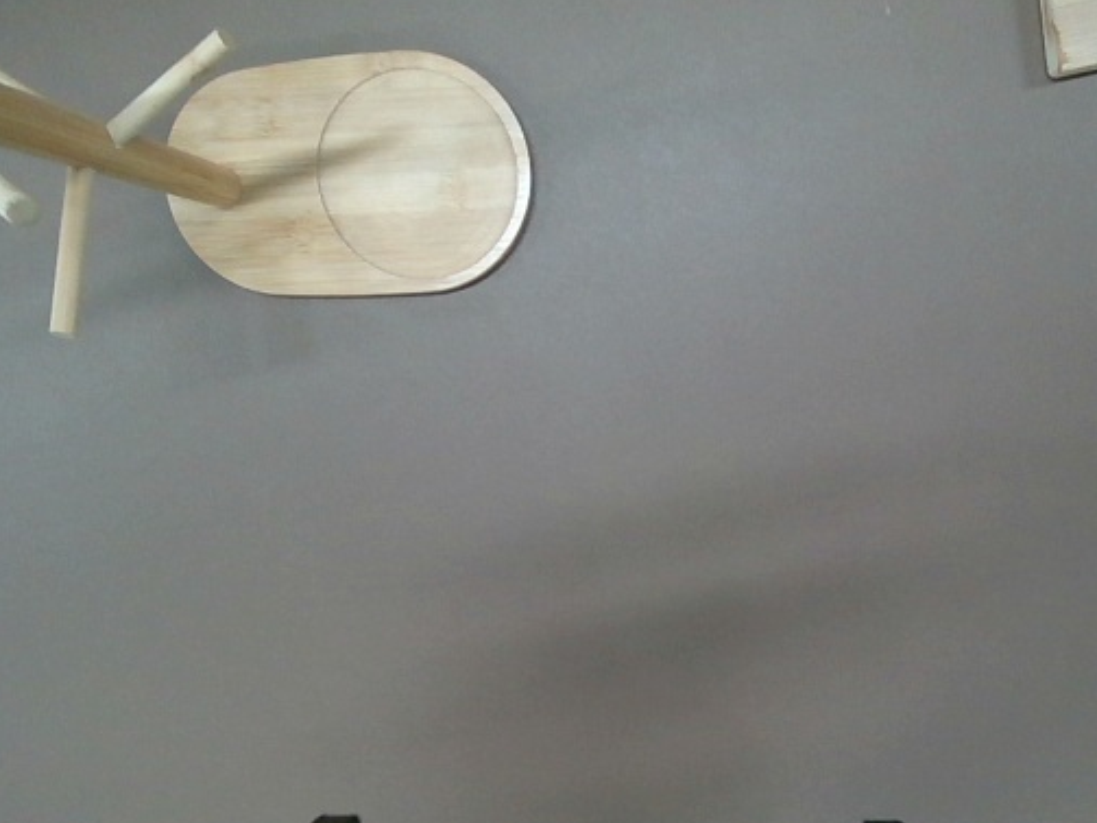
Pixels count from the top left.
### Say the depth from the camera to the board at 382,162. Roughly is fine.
0.50 m

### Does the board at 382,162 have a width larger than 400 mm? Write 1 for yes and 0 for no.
0

